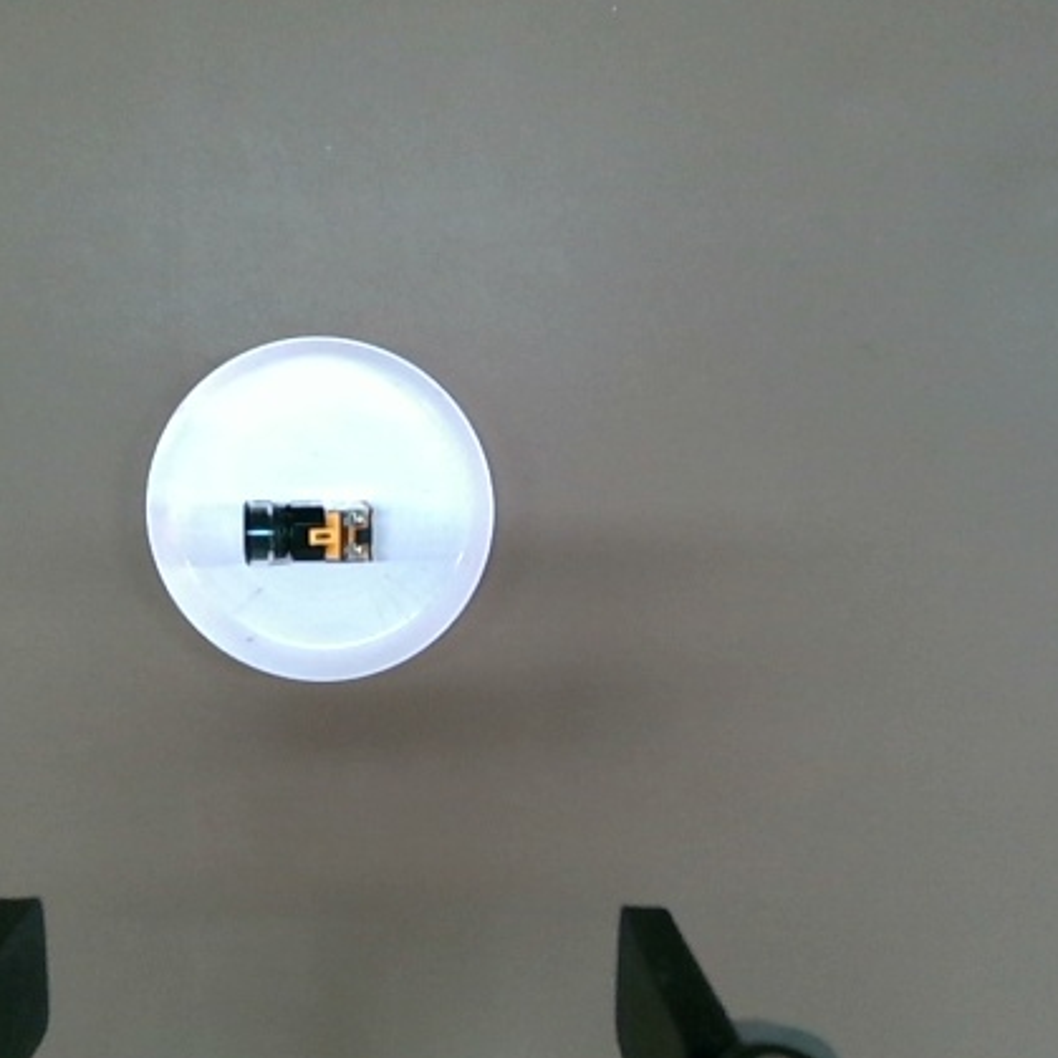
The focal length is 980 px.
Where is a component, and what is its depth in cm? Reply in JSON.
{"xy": [279, 531], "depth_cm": 51.2}
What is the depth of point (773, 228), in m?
0.52
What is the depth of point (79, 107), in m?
0.50
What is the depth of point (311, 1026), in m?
0.60
